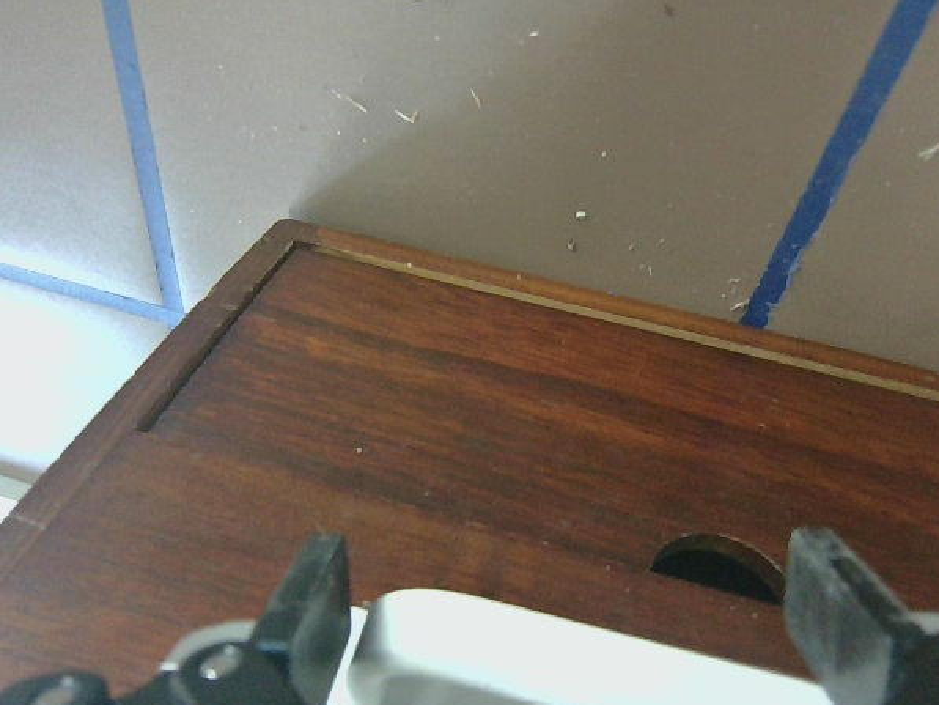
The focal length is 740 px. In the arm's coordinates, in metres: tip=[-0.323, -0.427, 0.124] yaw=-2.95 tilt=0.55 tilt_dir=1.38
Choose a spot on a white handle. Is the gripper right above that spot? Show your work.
White handle: pixel (581, 664)
Where the gripper would land: (569, 540)
Offset right in the image ≈ 0.007 m
Offset up in the image ≈ -0.005 m
Image right, in the arm's axes = (cos(yaw), sin(yaw)) = (cos(-2.95), sin(-2.95)) = (-0.982, -0.190)
Image up, in the arm's axes = (-sin(yaw), cos(yaw)) = (0.190, -0.982)
Move = offset right · image right + offset up · image up = 0.007 · (-0.982, -0.190) + (-0.005) · (0.190, -0.982) = (-0.008, 0.004) m
Target = tip + move = (-0.323, -0.427) + (-0.008, 0.004) = (-0.331, -0.423) m
Length of the move = √((-0.008)² + 0.004²) = 0.009 m
Lined up (within 0.02 m)? 0.009 < 0.02, so yes
